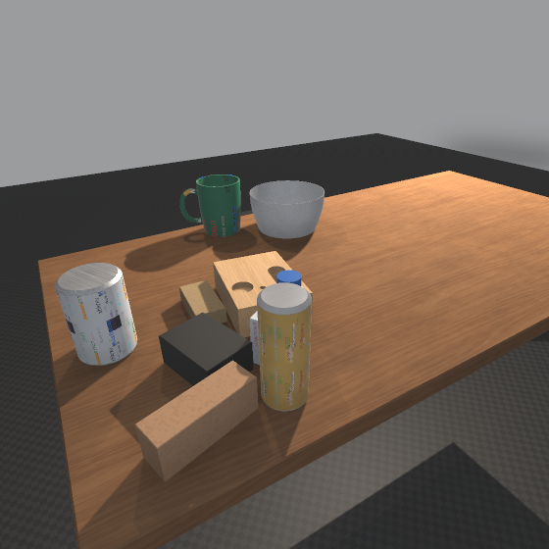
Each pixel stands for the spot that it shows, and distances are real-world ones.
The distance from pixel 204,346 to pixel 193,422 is 110 millimeters.
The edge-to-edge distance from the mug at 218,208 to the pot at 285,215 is 19 millimeters.
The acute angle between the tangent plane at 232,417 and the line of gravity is 0°.
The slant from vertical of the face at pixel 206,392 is 90°.
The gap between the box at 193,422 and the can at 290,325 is 8 millimeters.
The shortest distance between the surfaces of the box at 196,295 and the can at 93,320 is 78 millimeters.
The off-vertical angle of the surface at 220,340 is 90°.
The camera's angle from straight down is 60°.
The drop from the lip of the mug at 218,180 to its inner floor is 106 millimeters.
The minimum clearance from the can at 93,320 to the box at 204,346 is 48 millimeters.
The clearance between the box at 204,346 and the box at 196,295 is 20 millimeters.
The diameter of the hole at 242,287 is 31 millimeters.
